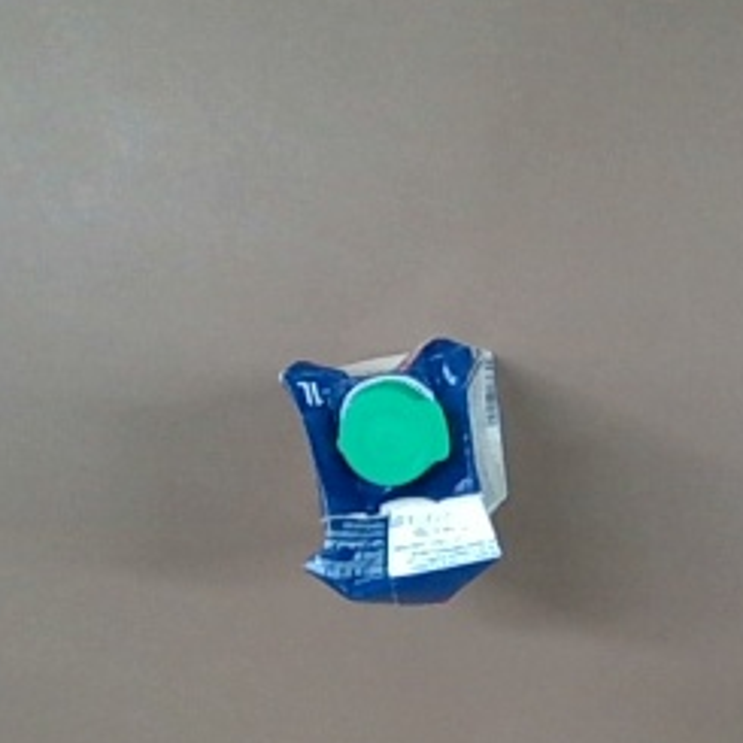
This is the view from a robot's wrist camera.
width (the green cap at [395, 435]) (cm) ... 3.2
the green cap at [395, 435] distance from lens (cm) ... 35.4
